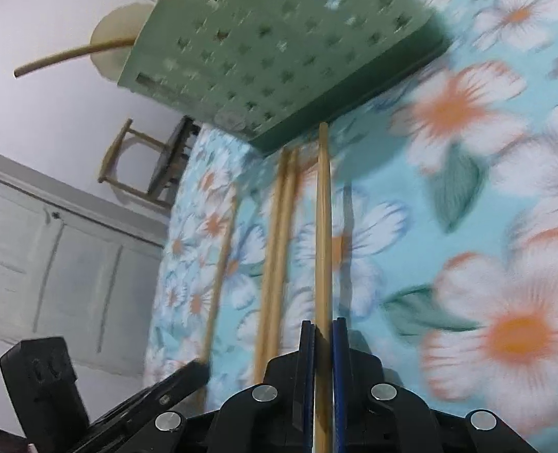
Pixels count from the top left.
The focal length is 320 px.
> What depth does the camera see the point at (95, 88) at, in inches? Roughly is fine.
Around 61 inches.
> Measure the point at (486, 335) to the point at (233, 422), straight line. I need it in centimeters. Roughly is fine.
Around 8 centimeters.
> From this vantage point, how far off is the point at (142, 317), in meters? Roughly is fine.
Around 1.67 meters.
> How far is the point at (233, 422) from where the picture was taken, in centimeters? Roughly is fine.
Around 7 centimeters.
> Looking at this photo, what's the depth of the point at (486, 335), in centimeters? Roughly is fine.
Around 8 centimeters.
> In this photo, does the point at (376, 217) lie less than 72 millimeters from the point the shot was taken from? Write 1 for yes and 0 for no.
0
